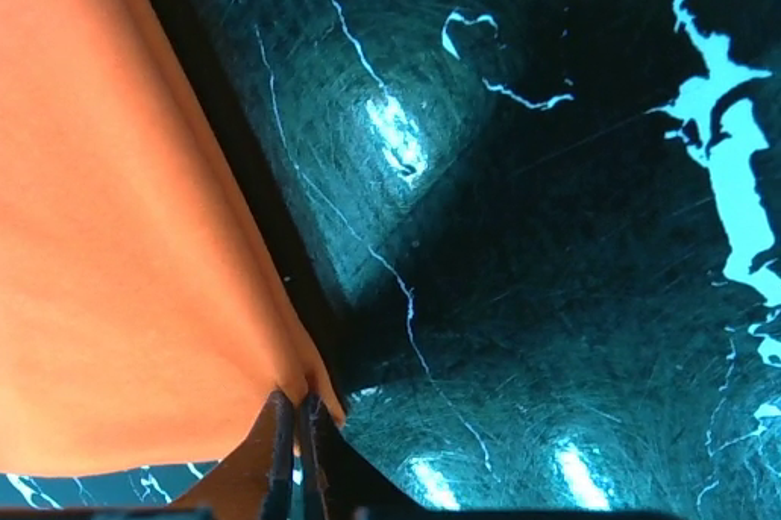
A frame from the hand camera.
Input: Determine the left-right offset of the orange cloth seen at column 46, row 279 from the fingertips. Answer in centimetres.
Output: 6.7 left
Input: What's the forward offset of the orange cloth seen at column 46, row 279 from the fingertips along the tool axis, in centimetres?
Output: 3.1
